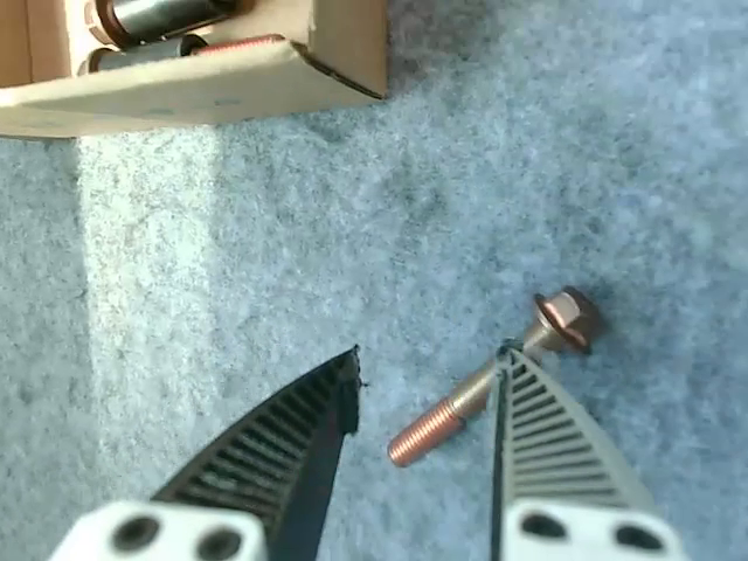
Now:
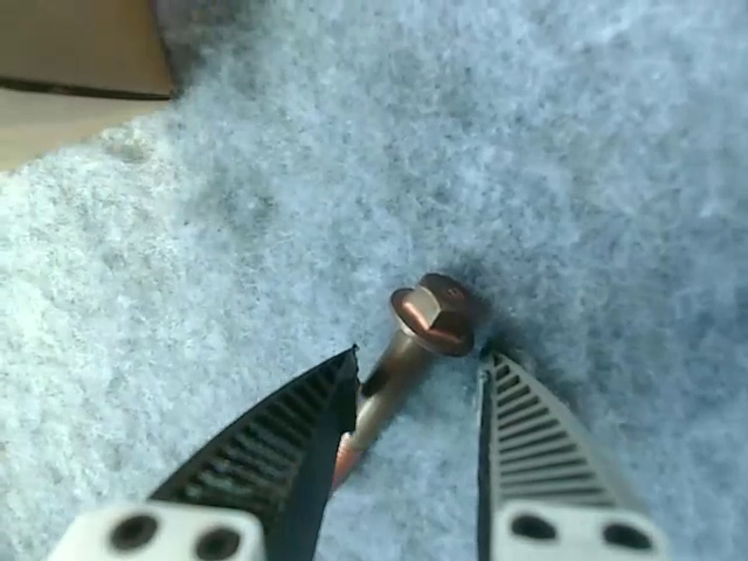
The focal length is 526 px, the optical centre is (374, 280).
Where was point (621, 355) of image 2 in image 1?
[715, 389]
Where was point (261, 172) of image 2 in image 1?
[441, 174]
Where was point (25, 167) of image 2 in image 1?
[230, 125]
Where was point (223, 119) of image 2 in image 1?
[421, 125]
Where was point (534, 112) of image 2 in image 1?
[694, 177]
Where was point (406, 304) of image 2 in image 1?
[547, 304]
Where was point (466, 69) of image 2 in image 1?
[645, 131]
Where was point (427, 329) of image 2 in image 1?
[563, 327]
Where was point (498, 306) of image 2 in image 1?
[617, 327]
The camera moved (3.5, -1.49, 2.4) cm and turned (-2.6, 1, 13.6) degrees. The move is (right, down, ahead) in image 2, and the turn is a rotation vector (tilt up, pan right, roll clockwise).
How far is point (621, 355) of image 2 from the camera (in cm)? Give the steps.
Same point in image 1: (715, 389)
Lens distortion: small
Without the rotation = (715, 389) rotated by (2.6, -1, -13.6) degrees = (714, 283)
Shift in x = 714 − 621 = 93 px
Pixels from centre = 714 − 374 = 340 px
Depth = (focal length × move right − pixels from centre × move ahead) / shift = (526 × 3.5 − 340 × 2.4) / 93 = (1841 − 816) / 93 = 1025 / 93 = 11.0 cm
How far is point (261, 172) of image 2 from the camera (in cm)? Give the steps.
Same point in image 1: (441, 174)
Lens distortion: small
Without the rotation = (441, 174) rotated by (2.6, -1, -13.6) degrees = (403, 137)
Shift in x = 403 − 261 = 142 px
Pixels from centre = 403 − 374 = 29 px
Depth = (focal length × move right − pixels from centre × move ahead) / shift = (526 × 3.5 − 29 × 2.4) / 142 = (1841 − 69.6) / 142 = 1771.4 / 142 = 12.5 cm
